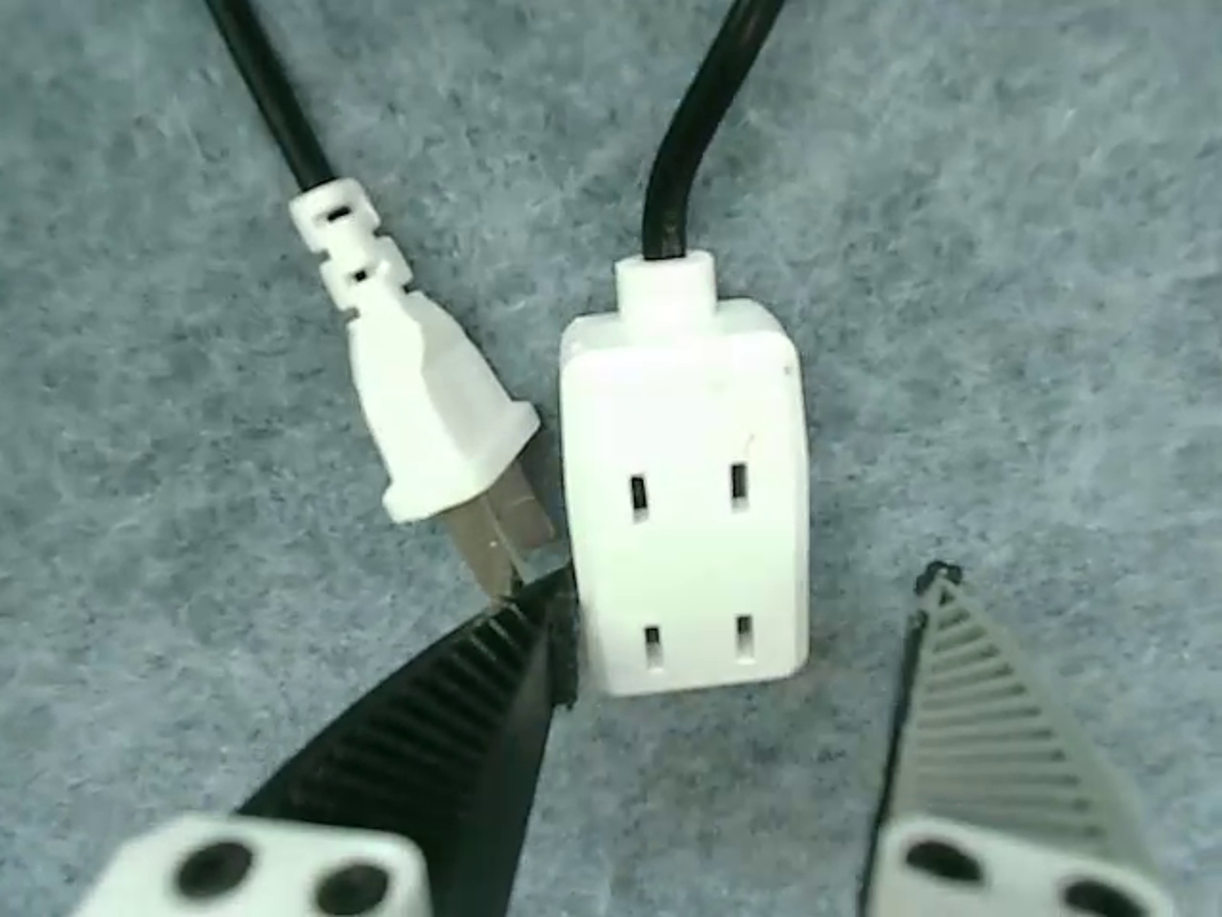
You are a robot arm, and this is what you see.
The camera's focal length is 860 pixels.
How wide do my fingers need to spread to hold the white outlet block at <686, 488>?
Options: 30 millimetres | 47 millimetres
30 millimetres
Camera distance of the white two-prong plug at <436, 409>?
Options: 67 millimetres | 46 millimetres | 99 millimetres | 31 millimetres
99 millimetres
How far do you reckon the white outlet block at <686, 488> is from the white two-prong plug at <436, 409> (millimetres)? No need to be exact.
31 millimetres
